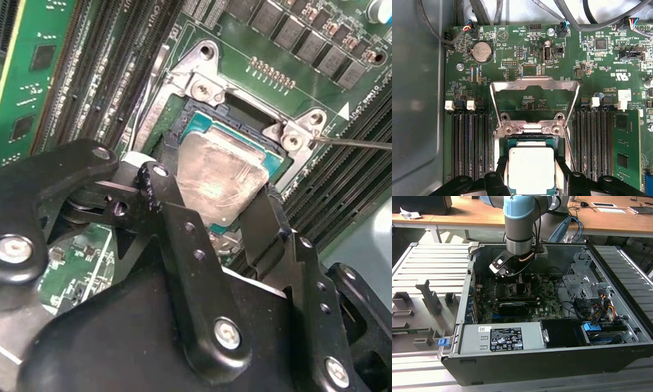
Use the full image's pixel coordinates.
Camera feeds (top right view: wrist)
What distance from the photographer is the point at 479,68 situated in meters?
0.17

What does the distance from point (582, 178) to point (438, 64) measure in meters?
0.16

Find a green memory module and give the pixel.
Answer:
(626, 151)

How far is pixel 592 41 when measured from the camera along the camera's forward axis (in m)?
0.17

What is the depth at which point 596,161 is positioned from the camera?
0.519 feet

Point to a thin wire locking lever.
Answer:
(568, 143)

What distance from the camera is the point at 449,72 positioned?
6.62 inches

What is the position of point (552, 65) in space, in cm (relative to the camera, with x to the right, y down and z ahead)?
(3.1, -3.5, 16.6)

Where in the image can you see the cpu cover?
[534, 84]

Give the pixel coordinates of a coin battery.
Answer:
[482, 52]

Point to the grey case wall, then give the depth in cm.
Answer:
(416, 101), 12.9 cm

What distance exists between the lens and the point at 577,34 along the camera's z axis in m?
0.17

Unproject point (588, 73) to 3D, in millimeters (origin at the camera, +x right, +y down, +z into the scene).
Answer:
(67, -27, 164)

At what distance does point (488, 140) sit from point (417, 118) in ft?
0.22

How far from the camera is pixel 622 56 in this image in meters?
0.16

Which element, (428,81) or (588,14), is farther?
(588,14)

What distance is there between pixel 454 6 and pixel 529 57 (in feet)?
0.35

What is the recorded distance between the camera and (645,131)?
0.528 ft

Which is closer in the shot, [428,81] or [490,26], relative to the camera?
[428,81]

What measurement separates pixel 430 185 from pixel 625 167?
17.4 cm

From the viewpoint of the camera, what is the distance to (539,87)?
16.5 cm
